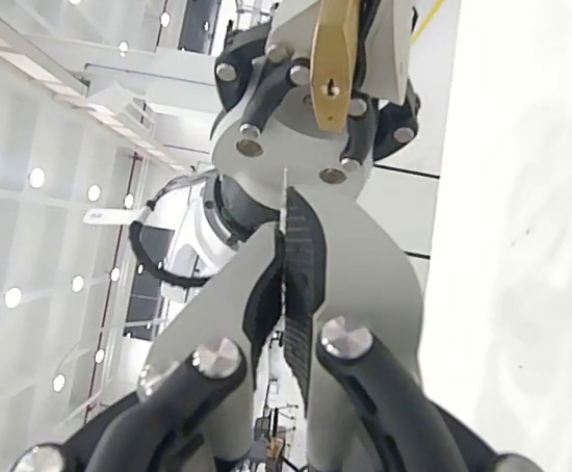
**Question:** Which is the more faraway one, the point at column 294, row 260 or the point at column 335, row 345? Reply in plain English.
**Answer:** Probably the point at column 294, row 260.

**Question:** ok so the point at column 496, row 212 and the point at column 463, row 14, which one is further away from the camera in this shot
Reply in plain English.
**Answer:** The point at column 463, row 14, I'd say.

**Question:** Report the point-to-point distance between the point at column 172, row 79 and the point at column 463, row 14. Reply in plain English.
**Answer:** Around 456.0 cm.

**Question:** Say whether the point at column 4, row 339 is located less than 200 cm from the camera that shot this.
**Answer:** no

